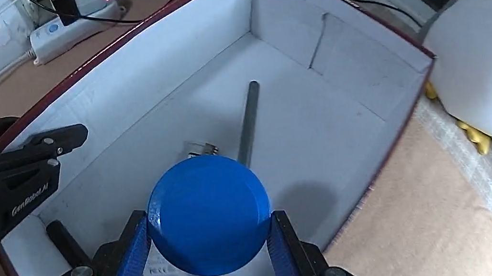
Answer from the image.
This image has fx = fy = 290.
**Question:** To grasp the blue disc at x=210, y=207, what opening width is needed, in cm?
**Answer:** The blue disc at x=210, y=207 has a width of 4.8 centimeters.

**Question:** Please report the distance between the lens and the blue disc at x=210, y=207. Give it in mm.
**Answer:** The camera sees the blue disc at x=210, y=207 at a depth of 112 millimeters.

